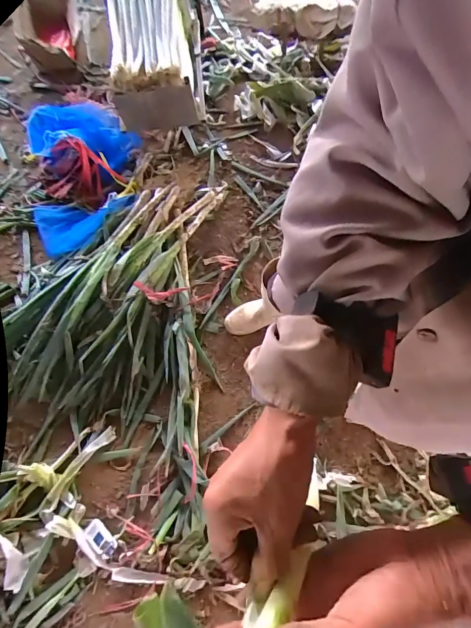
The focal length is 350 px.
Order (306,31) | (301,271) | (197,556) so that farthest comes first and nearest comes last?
1. (306,31)
2. (197,556)
3. (301,271)

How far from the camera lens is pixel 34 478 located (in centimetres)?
119.5

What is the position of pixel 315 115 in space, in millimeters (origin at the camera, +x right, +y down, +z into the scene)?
(337, -838, 1460)

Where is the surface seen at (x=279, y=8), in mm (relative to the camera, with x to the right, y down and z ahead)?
(185, -1282, 1455)

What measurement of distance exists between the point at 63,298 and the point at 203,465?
794 mm

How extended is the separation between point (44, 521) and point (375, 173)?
1.429 m

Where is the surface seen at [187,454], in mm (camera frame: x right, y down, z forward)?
(-163, 481, 1186)

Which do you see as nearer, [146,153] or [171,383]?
[171,383]

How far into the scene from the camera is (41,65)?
1.931 meters

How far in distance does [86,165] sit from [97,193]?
13.7 cm

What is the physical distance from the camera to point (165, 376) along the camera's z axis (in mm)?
1282

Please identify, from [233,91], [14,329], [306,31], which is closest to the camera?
[14,329]

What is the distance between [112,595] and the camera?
114.0 cm

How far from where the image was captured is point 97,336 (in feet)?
4.153

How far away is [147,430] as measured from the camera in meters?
1.251

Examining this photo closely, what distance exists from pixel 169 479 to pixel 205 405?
279 millimetres

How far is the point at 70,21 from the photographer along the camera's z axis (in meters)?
2.094

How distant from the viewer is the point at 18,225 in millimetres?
1589

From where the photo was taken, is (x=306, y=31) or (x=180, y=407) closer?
(x=180, y=407)

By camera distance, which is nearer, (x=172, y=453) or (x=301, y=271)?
(x=301, y=271)

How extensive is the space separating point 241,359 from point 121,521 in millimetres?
685

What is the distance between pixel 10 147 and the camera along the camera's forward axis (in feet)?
5.906

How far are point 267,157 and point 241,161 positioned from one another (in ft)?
0.385
